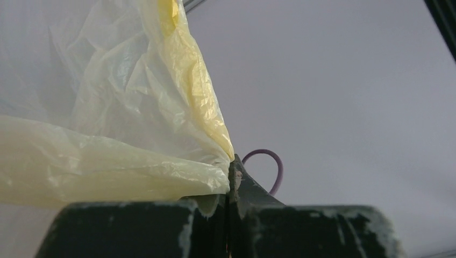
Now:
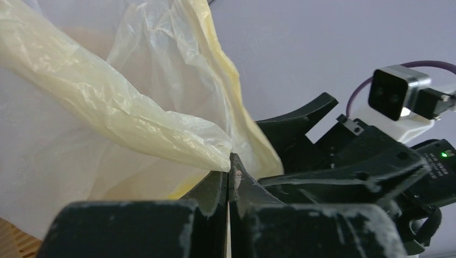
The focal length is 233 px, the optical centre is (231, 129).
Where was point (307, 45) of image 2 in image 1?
[254, 81]
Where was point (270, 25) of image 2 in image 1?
[220, 58]
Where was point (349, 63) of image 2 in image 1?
[292, 101]
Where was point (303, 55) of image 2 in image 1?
[250, 90]
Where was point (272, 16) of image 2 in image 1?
[222, 50]
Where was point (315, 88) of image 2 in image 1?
[262, 122]
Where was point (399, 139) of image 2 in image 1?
hidden
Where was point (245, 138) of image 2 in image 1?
hidden
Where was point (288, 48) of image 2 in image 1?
[237, 82]
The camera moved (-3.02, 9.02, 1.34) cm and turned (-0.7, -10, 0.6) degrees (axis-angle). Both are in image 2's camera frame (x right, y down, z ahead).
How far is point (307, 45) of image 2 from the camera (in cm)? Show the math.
Match in image 1: (254, 81)
Lens distortion: small
Corrected for the turn = (254, 81) rotated by (0.7, 10, -0.6) degrees = (296, 76)
Shift in y = 76 - 45 = 31 px
Pixels from centre = 76 - 129 = -53 px
Depth = (focal length × move down - pixels from centre × move ahead) / shift = (233 × 9.02 - (-53) × 1.34) / 31 = (2101.66 - (-71.02)) / 31 = 2172.68 / 31 = 70.1 cm
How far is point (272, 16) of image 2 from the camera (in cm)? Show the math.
Match in image 1: (222, 50)
Lens distortion: small
Corrected for the turn = (222, 50) rotated by (0.7, 10, -0.6) degrees = (262, 46)
Shift in y = 46 - 16 = 30 px
Pixels from centre = 46 - 129 = -83 px
Depth = (focal length × move down - pixels from centre × move ahead) / shift = (233 × 9.02 - (-83) × 1.34) / 30 = (2101.66 - (-111.22)) / 30 = 2212.88 / 30 = 73.8 cm
